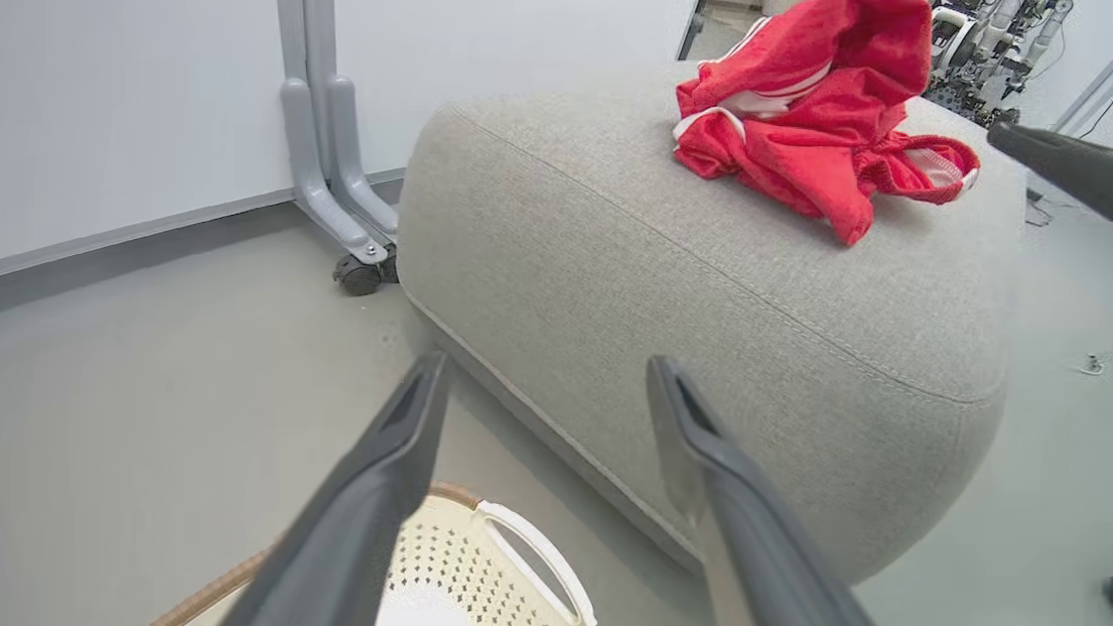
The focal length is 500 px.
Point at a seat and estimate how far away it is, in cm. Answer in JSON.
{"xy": [695, 279], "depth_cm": 34.5}
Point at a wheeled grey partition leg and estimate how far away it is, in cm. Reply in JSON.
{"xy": [313, 173], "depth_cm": 73.8}
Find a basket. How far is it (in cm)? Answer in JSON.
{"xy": [494, 602], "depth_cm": 39.8}
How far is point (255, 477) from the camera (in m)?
0.500
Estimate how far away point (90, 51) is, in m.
0.484
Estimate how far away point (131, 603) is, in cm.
39.9
